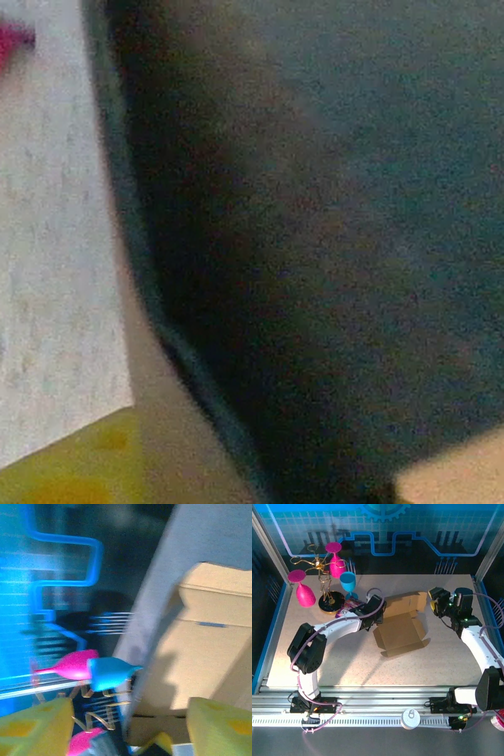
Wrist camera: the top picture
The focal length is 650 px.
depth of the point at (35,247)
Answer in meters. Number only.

0.195

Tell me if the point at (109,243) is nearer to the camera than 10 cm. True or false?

false

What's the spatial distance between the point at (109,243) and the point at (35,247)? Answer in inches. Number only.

0.9

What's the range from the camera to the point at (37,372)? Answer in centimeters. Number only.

18.8

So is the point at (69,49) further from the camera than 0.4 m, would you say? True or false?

false

